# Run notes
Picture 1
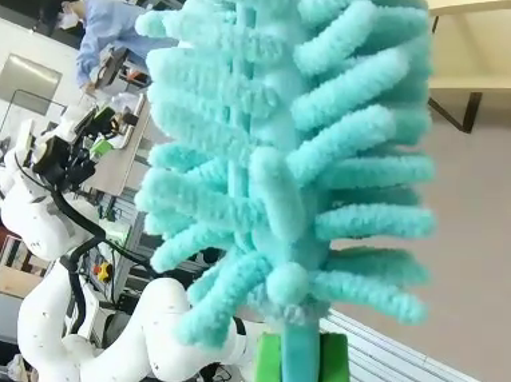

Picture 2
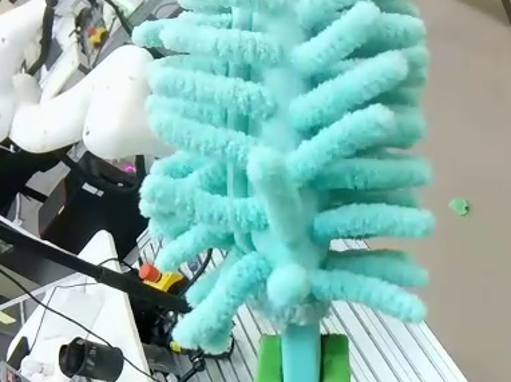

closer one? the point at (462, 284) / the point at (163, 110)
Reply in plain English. In the comparison between the point at (462, 284) and the point at (163, 110), the closer to the camera is the point at (163, 110).
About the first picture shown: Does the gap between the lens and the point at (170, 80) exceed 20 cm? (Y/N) N.
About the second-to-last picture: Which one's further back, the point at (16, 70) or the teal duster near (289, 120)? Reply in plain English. Of the point at (16, 70) and the teal duster near (289, 120), the camera is farther from the point at (16, 70).
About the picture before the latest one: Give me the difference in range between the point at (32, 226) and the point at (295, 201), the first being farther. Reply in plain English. Relative to the camera, the point at (32, 226) is deeper than the point at (295, 201) by 78.2 cm.
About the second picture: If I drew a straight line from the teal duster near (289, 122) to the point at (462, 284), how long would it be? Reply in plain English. A straight line from the teal duster near (289, 122) to the point at (462, 284) would be 53.6 cm long.
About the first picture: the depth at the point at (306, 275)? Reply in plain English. The point at (306, 275) is at a depth of 10.4 cm.
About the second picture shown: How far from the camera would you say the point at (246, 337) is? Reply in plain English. The depth of the point at (246, 337) is 90.3 cm.
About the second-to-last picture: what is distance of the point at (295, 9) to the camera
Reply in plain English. The point at (295, 9) sits 9.9 cm from the camera.
